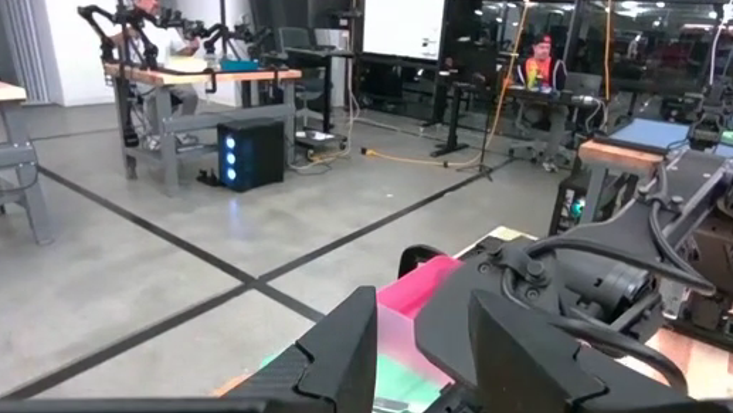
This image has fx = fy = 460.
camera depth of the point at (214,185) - 3.4 m
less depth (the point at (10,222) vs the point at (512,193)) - the point at (10,222)
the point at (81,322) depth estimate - 1.9 m
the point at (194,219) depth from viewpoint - 2.9 m
